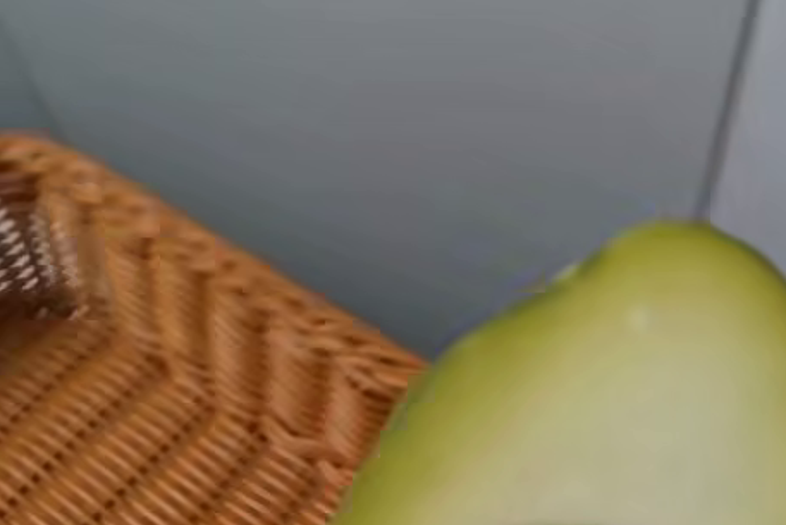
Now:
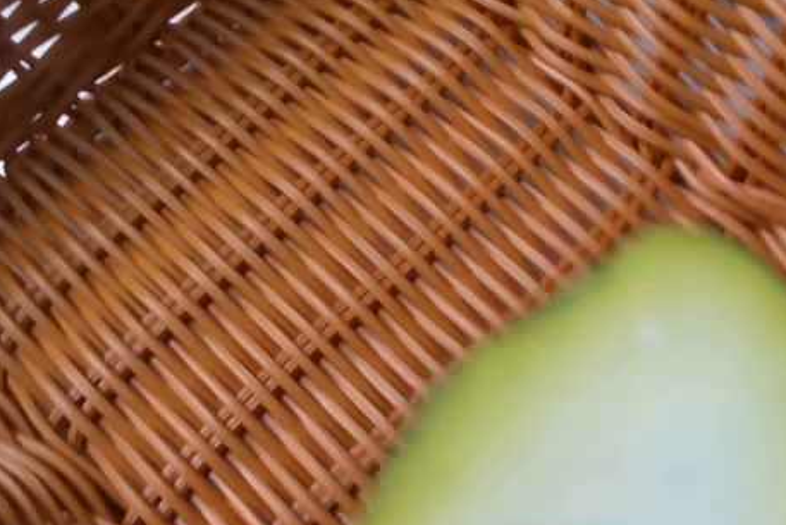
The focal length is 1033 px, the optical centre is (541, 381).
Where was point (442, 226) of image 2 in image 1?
[114, 484]
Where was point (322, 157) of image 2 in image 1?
[35, 453]
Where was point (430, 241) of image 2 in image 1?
[106, 494]
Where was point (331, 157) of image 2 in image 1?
[41, 452]
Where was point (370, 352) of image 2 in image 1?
out of view
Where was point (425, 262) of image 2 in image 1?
[103, 507]
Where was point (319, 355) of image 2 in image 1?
out of view
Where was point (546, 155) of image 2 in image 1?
[179, 434]
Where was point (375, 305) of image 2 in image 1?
out of view
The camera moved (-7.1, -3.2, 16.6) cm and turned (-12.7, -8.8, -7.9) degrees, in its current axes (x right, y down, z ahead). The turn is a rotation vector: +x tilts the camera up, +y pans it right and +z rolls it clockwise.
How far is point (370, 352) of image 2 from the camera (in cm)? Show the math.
In image 1: out of view, so can't triangulate
Depth ≈ 22.1 cm
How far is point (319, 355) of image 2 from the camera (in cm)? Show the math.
In image 1: out of view, so can't triangulate
Depth ≈ 22.3 cm
